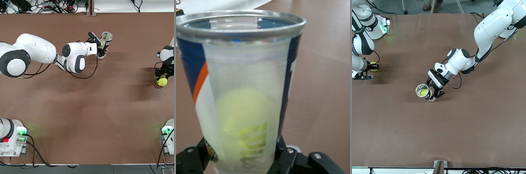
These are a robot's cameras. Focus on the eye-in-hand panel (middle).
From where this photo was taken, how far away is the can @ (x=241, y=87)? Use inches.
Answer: 3.1
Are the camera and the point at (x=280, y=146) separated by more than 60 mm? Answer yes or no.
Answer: Yes.
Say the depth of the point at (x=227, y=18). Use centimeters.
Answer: 11.7
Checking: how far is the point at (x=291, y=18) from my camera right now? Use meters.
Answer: 0.222
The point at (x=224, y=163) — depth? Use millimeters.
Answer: 112
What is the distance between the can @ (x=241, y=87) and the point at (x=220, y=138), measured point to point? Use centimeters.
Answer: 4.5
